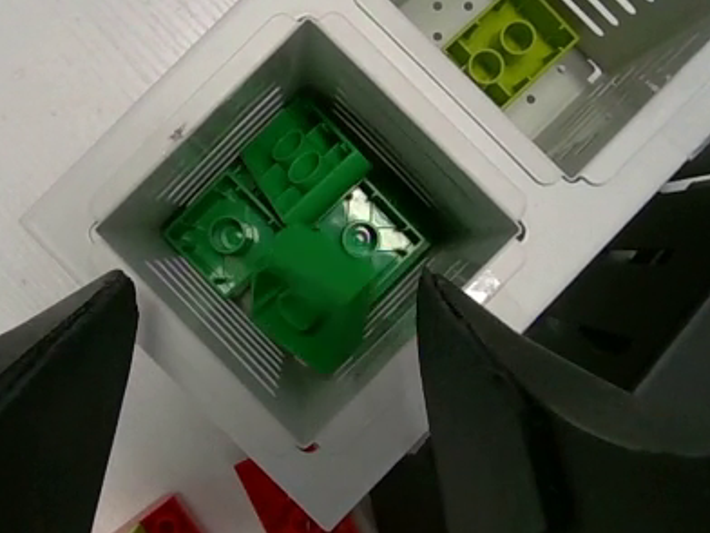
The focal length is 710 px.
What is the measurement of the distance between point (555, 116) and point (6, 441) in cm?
24.3

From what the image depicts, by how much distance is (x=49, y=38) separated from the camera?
11.48 inches

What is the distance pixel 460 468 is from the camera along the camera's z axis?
0.383 ft

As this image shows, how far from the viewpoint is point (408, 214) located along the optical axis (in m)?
0.24

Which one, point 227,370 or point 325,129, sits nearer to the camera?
point 227,370

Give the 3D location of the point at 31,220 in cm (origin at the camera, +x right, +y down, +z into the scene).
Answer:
(-7.9, -1.1, 16.8)

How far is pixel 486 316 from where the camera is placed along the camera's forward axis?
0.12m

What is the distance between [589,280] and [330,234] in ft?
0.30

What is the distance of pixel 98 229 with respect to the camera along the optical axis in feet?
0.56

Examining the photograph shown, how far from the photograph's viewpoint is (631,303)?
0.693 feet

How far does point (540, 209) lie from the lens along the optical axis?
0.17 metres

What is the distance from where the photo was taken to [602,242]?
17.7 centimetres

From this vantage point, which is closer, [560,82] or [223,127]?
[223,127]

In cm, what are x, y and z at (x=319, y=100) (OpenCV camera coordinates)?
(-1.2, -5.5, 23.2)

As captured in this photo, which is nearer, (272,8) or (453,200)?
(272,8)

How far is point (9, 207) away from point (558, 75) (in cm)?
23.5

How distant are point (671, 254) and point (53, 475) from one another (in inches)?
6.92
